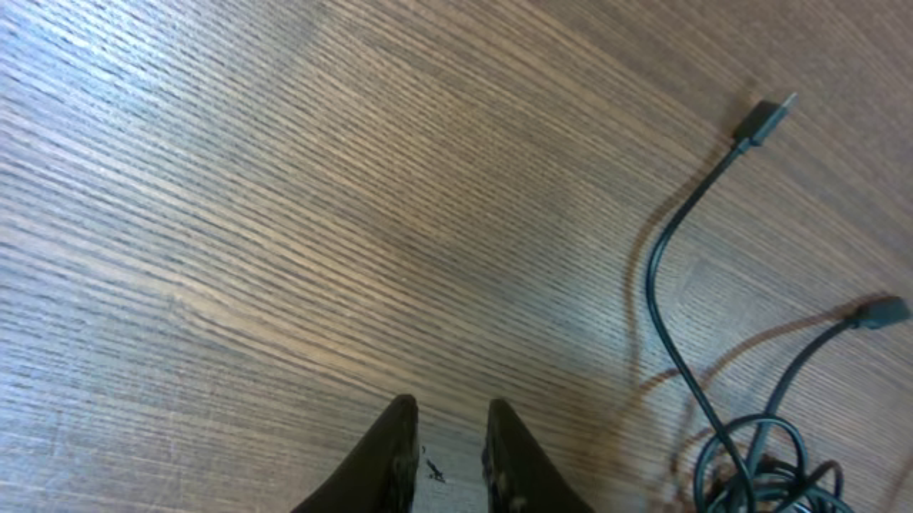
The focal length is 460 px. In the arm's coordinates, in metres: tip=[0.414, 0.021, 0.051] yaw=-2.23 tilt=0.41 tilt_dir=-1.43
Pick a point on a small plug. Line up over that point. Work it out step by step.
Small plug: at (768, 113)
Where the gripper would land: (399, 328)
Error right in the image ≈ 0.143 m
Error up in the image ≈ 0.077 m
Image right, in the arm's axes = (cos(yaw), sin(yaw)) = (cos(-2.23), sin(-2.23)) = (-0.612, -0.790)
Image up, in the arm's axes = (-sin(yaw), cos(yaw)) = (0.790, -0.612)
Move = error right × image right + error up × image up = 0.143 × (-0.612, -0.790) + 0.077 × (0.790, -0.612) = (-0.027, -0.160) m
Target = tip + move = (0.414, 0.021) + (-0.027, -0.160) = (0.387, -0.139) m
Length of the move = √((-0.027)² + (-0.160)²) = 0.162 m
Lined up before moving (within 0.02 m)? 0.162 ≥ 0.02, so no
